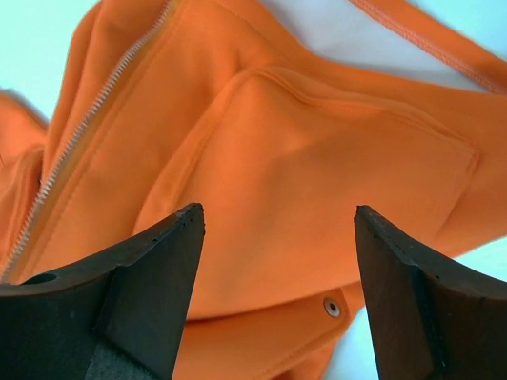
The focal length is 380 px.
**After rotating the image 180 degrees, would the chest pocket near <313, 196> be shown higher than the snap near <332, 307>?**
No.

**If the zipper near <90, 119> should be pushed away from the chest pocket near <313, 196>, do the fingers go on its left or right side in the camera image?**
Right.

**After trading the spots of the snap near <332, 307> and the zipper near <90, 119>, which way would the snap near <332, 307> have moved in the picture, left or right?**
Left.

**If the snap near <332, 307> were pushed directly toward the centre of the photo, which way would it move in the image, right or left?**
Left.

